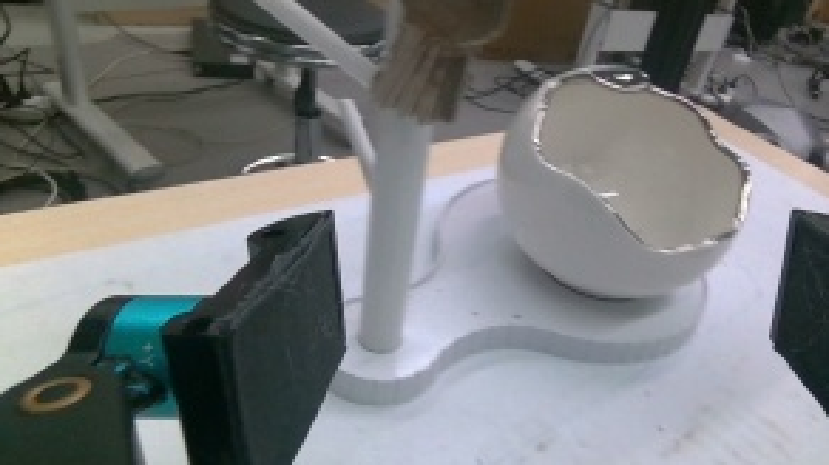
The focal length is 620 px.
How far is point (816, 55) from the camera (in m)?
3.554
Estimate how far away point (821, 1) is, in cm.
406.0
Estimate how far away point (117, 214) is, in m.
0.360
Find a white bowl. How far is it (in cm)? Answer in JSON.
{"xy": [623, 185], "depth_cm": 38.5}
